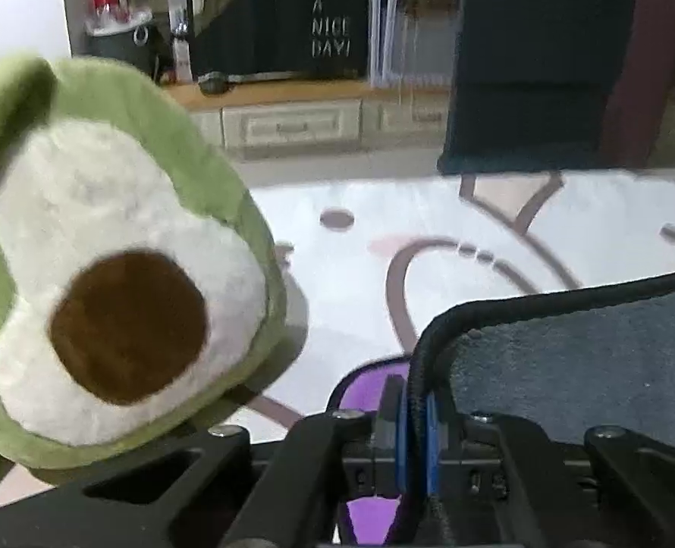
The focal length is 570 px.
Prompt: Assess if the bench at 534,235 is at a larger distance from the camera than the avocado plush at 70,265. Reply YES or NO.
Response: YES.

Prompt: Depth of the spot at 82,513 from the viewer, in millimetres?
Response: ~68 millimetres.

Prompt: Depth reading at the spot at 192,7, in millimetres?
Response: ~1722 millimetres.

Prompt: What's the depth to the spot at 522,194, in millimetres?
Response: ~429 millimetres.

